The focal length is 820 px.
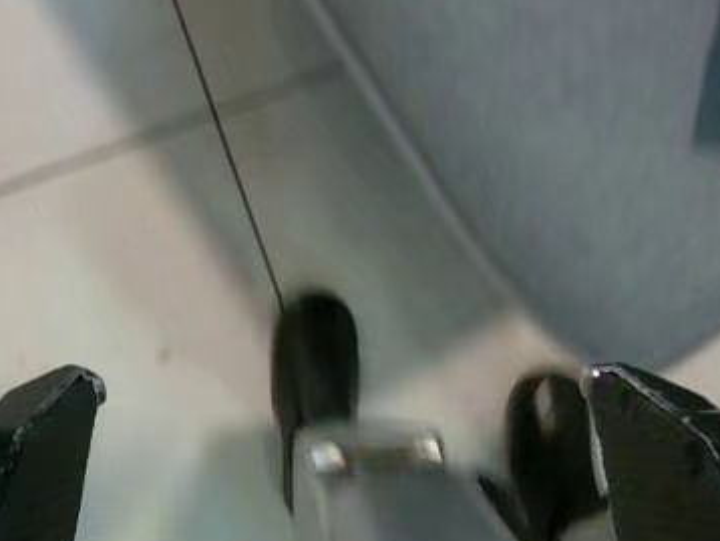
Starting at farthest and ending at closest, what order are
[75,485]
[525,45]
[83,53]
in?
[83,53], [525,45], [75,485]

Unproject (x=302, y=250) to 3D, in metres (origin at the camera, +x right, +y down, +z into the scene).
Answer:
(-0.048, -0.016, 0.678)

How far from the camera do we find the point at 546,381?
0.691 metres

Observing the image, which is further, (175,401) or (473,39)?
(175,401)

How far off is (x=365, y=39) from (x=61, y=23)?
397 millimetres

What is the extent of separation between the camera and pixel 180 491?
2.242 ft

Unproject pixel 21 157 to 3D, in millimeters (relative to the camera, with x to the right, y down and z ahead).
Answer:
(-267, -89, 628)

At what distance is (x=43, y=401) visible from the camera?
3.73 inches

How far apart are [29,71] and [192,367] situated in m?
0.271

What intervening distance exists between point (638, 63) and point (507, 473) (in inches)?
19.42

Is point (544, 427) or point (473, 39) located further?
point (544, 427)

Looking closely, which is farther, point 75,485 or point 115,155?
point 115,155

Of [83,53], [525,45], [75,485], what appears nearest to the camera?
[75,485]

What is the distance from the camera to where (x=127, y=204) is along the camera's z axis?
65.7 centimetres

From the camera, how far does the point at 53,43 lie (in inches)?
24.80

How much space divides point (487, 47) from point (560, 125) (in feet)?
0.123

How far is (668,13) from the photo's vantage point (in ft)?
0.904

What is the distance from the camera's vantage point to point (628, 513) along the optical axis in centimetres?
10.5

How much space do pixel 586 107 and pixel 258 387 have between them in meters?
0.456

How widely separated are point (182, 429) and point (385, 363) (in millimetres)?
182

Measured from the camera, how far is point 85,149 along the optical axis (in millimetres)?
634

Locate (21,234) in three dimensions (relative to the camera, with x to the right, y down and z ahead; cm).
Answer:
(-27.5, -3.0, 64.5)

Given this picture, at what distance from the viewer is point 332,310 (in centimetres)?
65.7
